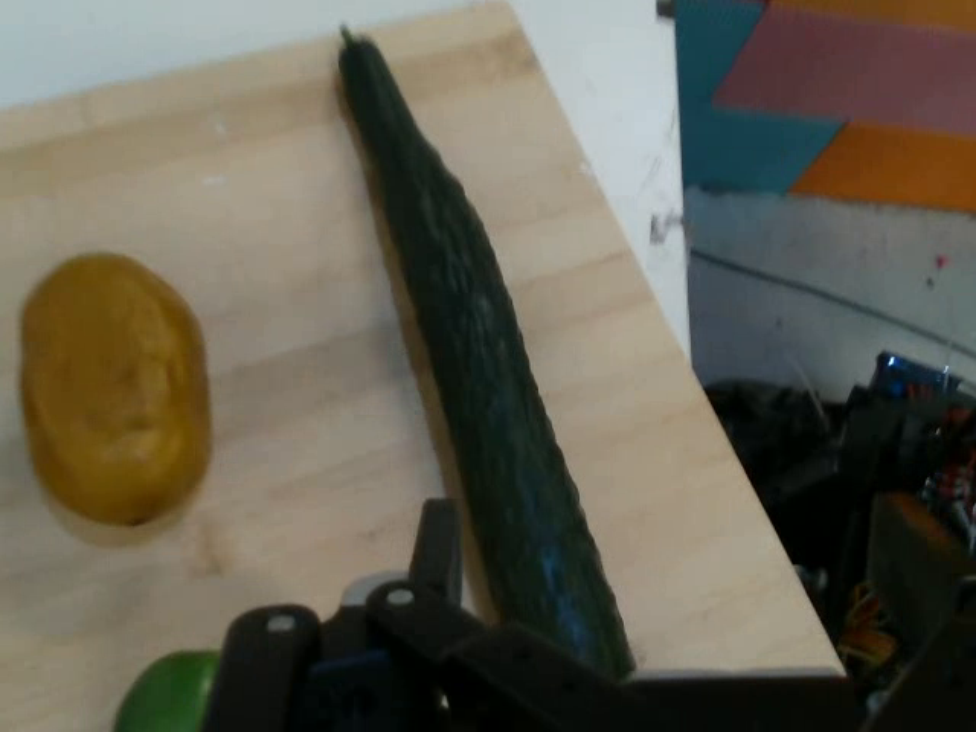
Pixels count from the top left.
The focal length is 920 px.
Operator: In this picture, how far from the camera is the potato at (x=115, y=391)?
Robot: 28.2 cm
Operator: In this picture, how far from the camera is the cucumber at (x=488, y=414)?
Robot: 31.7 cm
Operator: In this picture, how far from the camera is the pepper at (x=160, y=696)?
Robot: 25.4 cm
